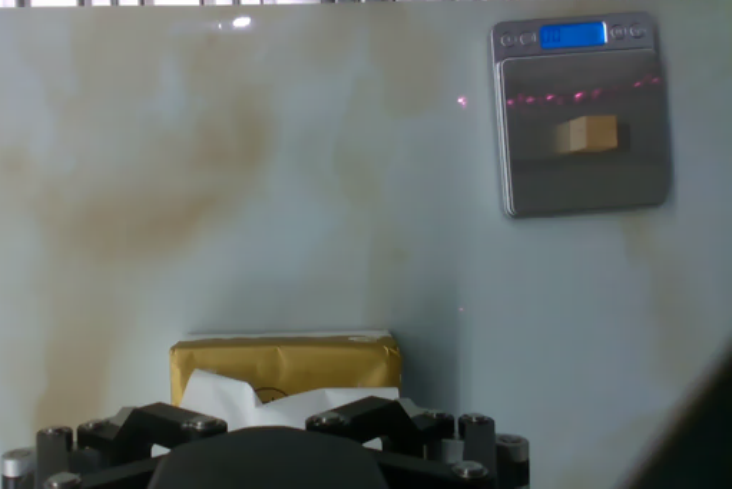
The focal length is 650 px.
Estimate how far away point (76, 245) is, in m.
0.415
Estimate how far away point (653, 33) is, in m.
0.421
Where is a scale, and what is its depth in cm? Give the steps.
Location: (578, 65)
Endpoints: (574, 17), (590, 209)
Apparent size = sqrt((590 - 574)^2 + (209 - 17)^2) = 193 px
Actual size: about 12.1 cm
Depth = focal length * actual size / apparent size = 650 * 12.1 / 193 = 40.8 cm
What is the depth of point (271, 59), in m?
0.417
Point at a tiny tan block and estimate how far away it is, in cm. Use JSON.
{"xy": [586, 135], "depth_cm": 38.5}
